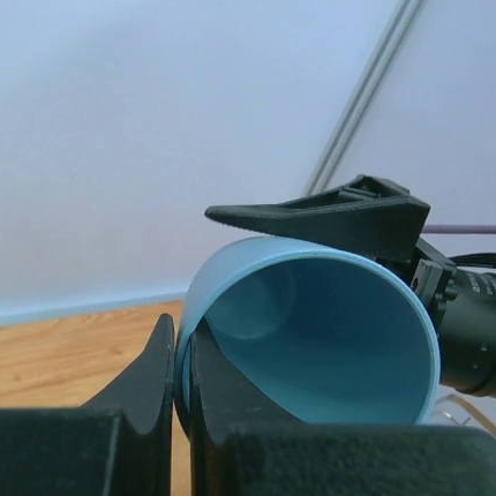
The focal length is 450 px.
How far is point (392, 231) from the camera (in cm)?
16.6
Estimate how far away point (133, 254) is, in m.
0.74
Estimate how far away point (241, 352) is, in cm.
19.2
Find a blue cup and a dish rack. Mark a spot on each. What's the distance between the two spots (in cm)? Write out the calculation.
Blue cup: at (318, 323), depth ≈ 18.1 cm
Dish rack: at (453, 410), depth ≈ 68.7 cm
Offset in the image plane ≈ 40.7 cm
Depth offset = 68.7 − 18.1 = 50.6 cm
Straight-line distance = √(offset in the image plane² + depth offset²) = √(40.7² + 50.6²) = 64.9 cm
